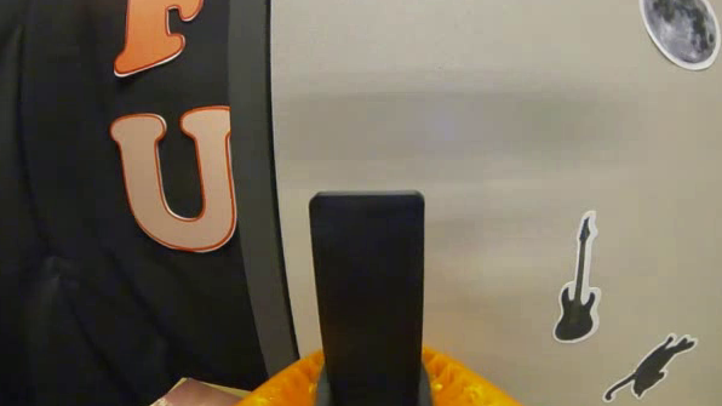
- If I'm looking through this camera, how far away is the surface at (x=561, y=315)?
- ~15.8cm.
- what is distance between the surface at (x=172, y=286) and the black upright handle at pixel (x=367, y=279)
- ~59.7cm.
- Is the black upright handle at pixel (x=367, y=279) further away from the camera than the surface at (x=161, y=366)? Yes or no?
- No.
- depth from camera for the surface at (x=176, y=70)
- ~53.3cm.
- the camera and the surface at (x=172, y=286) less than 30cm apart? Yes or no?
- No.
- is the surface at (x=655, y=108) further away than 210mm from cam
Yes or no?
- No.
